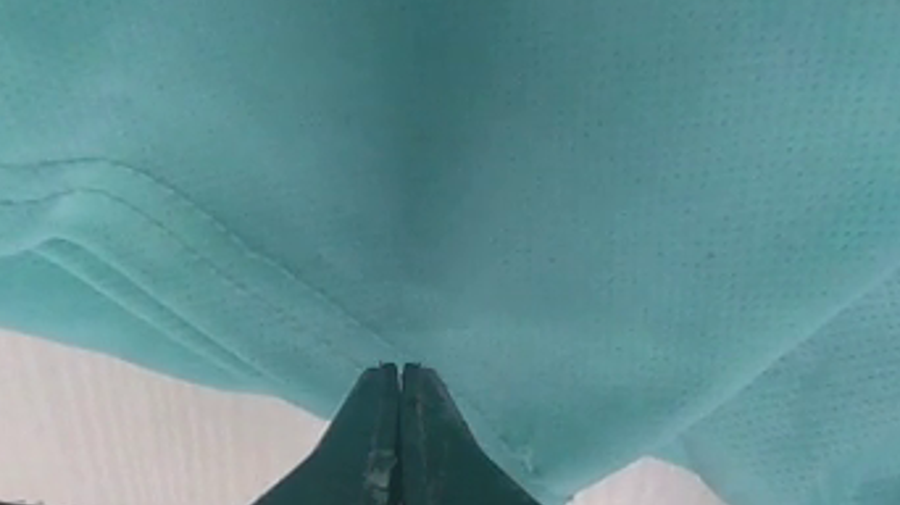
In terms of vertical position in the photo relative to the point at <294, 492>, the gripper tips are further up.
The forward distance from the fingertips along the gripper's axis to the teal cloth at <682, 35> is 20 mm.
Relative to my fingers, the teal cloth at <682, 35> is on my right.
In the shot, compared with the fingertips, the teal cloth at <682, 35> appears higher.
